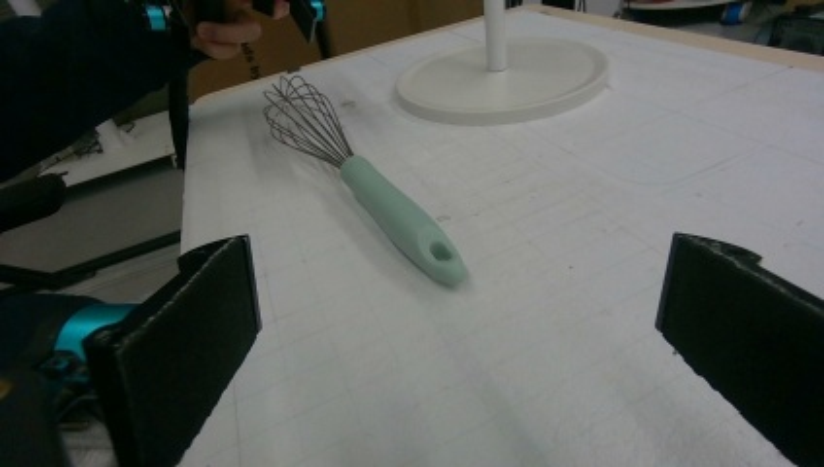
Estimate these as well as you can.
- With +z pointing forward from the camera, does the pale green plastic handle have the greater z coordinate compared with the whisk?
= no
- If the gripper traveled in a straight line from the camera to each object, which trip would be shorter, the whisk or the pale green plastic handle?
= the pale green plastic handle
